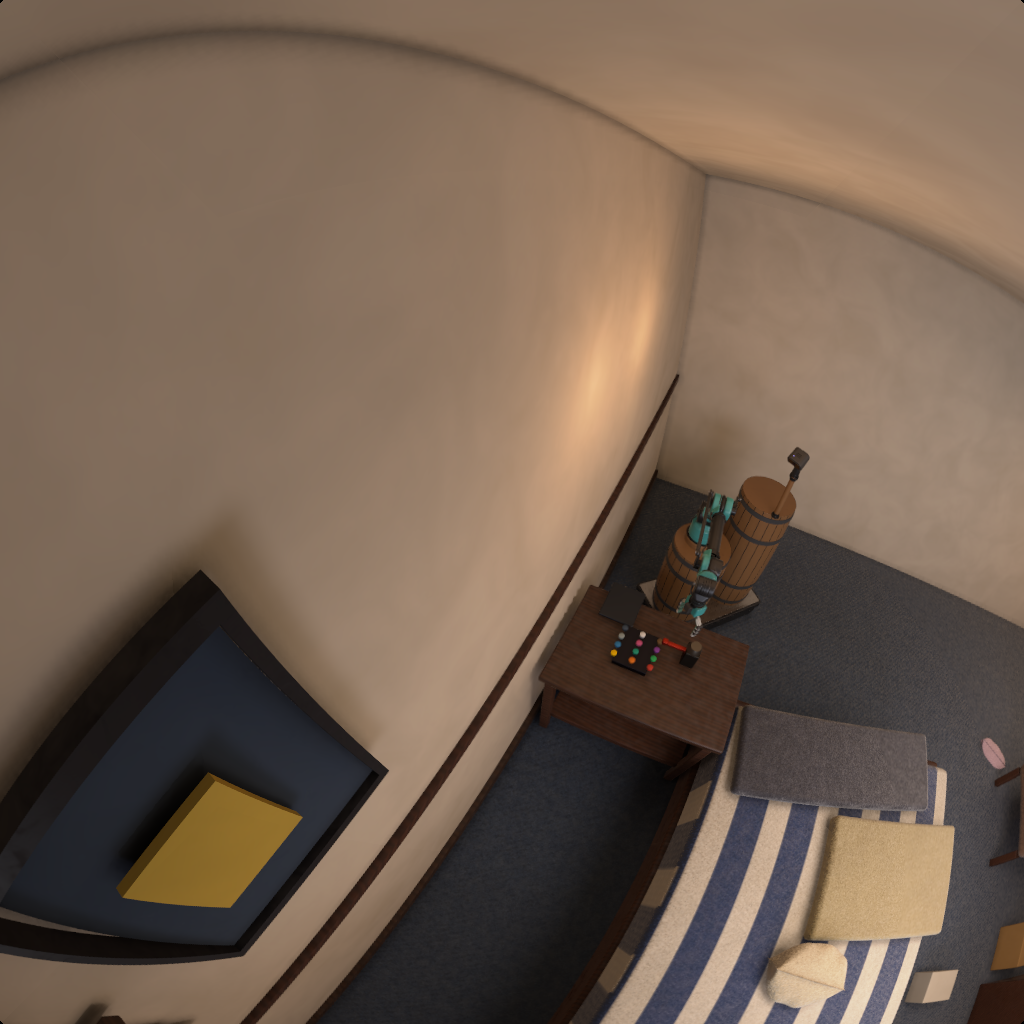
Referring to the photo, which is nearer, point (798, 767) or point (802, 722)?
point (798, 767)

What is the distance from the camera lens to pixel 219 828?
34.3 centimetres

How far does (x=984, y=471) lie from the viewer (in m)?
2.03

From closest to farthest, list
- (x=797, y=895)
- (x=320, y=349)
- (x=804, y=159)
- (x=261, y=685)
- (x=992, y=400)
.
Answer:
(x=320, y=349), (x=261, y=685), (x=804, y=159), (x=797, y=895), (x=992, y=400)

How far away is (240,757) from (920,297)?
3.85 m

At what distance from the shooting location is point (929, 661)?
227.9 cm

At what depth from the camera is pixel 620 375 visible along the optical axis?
60.83 inches

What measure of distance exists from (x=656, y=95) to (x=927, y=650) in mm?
4225

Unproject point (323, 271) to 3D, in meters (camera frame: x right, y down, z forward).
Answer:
(-0.187, -0.238, 0.358)

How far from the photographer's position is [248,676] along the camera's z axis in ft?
1.37

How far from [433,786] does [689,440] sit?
3329 millimetres

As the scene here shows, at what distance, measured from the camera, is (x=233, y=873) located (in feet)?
1.21

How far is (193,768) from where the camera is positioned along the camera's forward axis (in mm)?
350

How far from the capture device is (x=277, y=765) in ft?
1.57

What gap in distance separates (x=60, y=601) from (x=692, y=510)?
395.0 cm

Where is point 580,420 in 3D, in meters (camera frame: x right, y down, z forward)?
(0.205, -0.274, 1.273)

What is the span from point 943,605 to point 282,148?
16.737 feet

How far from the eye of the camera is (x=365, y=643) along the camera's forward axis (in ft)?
2.13

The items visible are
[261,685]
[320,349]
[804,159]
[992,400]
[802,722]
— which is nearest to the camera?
[320,349]

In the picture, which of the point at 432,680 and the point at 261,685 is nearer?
the point at 261,685

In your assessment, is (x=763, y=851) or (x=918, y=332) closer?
(x=763, y=851)

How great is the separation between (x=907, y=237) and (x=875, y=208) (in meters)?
1.32

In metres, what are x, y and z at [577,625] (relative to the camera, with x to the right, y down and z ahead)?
(0.314, 0.544, 2.024)
